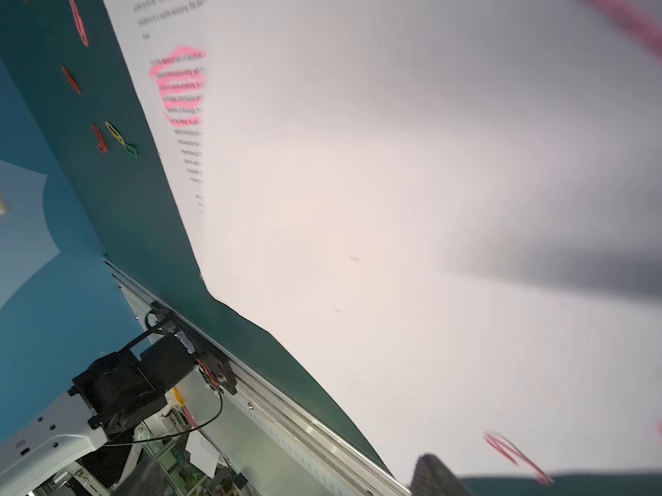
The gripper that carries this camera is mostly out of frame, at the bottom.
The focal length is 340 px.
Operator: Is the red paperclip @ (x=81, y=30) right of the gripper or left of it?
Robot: Left
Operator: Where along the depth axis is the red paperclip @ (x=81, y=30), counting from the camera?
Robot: 26.1 cm
